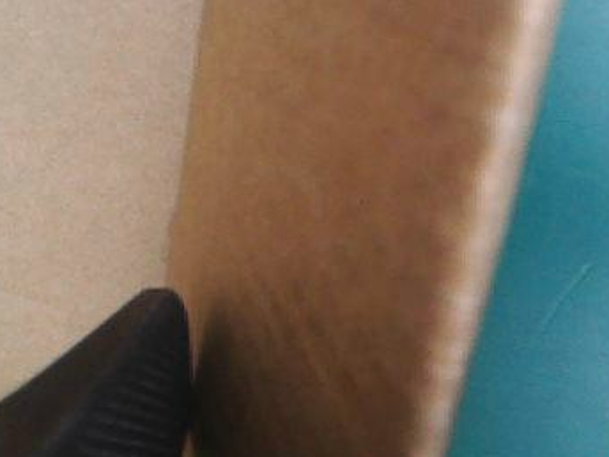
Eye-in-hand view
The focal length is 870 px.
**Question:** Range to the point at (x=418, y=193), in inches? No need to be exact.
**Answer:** 3

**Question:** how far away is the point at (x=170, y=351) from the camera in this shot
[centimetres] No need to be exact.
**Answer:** 12

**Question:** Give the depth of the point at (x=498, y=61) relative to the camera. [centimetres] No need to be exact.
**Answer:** 7

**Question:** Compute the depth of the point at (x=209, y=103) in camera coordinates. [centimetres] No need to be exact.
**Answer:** 15

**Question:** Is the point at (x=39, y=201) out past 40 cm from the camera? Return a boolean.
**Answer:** False

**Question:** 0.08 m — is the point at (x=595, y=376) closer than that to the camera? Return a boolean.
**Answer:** False

